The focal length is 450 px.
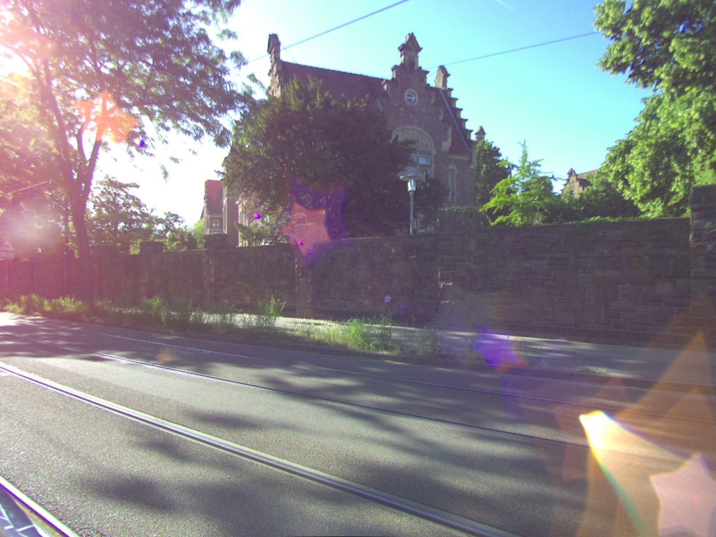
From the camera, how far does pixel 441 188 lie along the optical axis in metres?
20.0

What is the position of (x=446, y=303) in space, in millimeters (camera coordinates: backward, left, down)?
(-10573, -2081, 799)

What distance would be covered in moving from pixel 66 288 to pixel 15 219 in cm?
1748

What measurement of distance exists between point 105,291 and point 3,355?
549 inches

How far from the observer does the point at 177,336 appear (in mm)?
11027

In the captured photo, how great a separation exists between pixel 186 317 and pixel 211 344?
1702 millimetres

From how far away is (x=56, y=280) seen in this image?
2497 cm

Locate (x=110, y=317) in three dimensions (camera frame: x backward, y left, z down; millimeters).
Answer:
(-14219, 8032, 1542)

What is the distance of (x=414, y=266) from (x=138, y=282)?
13892 millimetres

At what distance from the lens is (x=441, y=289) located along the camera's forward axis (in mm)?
10655

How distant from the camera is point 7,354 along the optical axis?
8624mm

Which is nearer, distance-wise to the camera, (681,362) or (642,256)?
(681,362)

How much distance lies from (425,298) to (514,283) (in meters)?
2.19

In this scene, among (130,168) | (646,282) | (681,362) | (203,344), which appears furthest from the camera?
(130,168)

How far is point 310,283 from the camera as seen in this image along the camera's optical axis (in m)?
13.2

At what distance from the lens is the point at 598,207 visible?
7426 centimetres

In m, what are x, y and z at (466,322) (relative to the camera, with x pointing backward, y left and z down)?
(-10.30, -2.48, 1.20)

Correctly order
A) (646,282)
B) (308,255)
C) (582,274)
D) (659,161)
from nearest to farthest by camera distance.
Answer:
(646,282)
(582,274)
(308,255)
(659,161)

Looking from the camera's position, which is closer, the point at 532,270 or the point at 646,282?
the point at 646,282

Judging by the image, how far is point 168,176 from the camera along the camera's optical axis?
64.2ft

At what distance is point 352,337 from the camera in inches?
345

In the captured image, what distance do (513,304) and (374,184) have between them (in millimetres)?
8735

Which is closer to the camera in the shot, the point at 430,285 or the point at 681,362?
the point at 681,362
